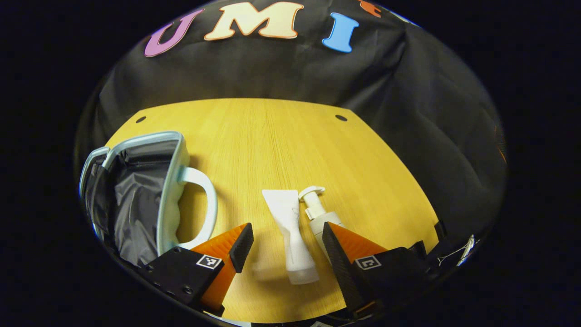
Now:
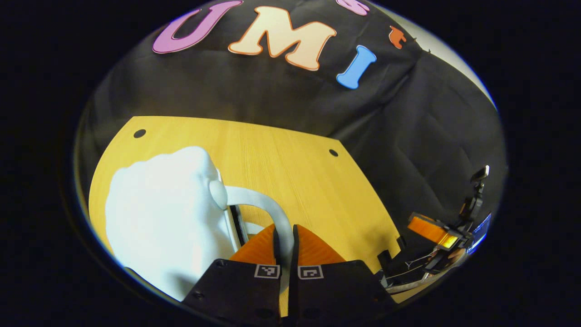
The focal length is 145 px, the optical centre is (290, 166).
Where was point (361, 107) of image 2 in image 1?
[364, 71]
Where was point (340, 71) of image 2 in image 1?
[324, 37]
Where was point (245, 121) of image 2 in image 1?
[239, 98]
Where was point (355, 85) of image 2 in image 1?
[347, 48]
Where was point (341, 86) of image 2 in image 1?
[331, 50]
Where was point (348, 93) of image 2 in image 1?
[344, 57]
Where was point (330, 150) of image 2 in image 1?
[337, 115]
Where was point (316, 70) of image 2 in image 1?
[295, 37]
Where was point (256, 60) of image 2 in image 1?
[233, 41]
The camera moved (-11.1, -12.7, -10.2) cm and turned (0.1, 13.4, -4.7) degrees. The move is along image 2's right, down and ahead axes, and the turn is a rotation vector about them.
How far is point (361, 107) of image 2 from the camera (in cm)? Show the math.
Match in image 1: (364, 71)
Lens distortion: too large to triangulate
Estimated depth ≈ 67.1 cm
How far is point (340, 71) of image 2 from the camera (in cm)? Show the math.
Match in image 1: (324, 37)
Lens distortion: too large to triangulate
Estimated depth ≈ 46.5 cm
